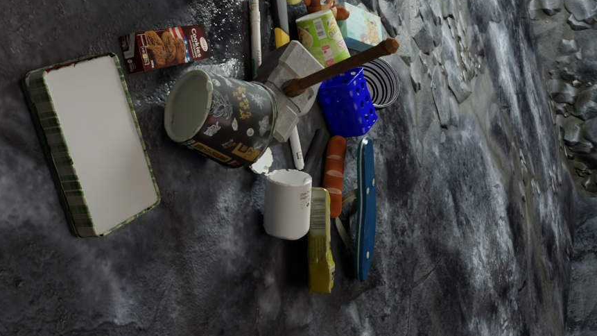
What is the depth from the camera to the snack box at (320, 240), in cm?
112.3
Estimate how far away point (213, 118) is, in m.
0.84
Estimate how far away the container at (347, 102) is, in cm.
126.7
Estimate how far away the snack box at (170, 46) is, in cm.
89.4
